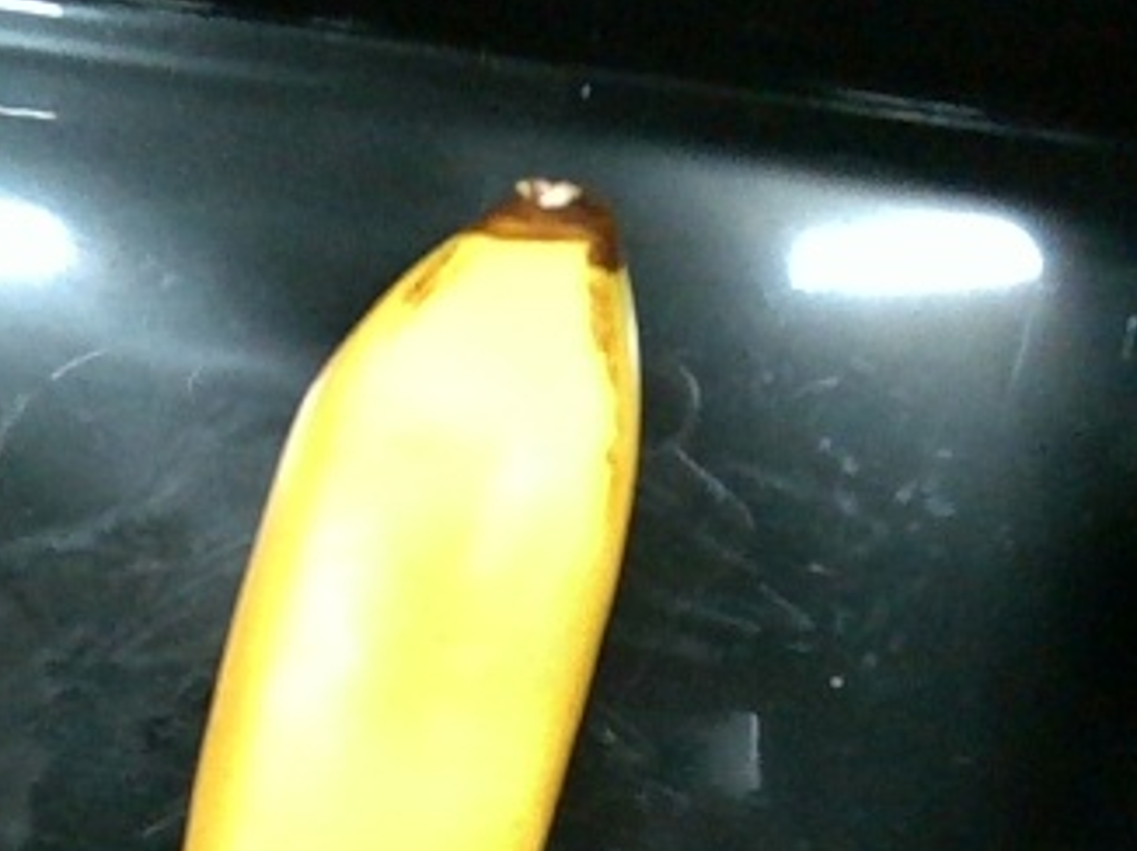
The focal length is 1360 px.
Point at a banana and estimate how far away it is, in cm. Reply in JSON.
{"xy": [420, 615], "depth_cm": 11.6}
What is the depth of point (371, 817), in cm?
11.8
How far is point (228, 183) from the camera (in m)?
0.152
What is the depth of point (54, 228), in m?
0.154
